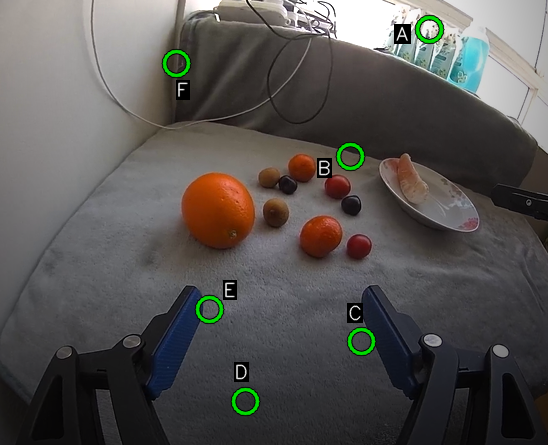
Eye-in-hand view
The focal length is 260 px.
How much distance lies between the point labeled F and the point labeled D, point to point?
474 millimetres.
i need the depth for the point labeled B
424 millimetres.
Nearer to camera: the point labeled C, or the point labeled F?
The point labeled C.
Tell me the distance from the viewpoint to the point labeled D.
131 millimetres.
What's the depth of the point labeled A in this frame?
549 millimetres.
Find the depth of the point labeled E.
179 millimetres.
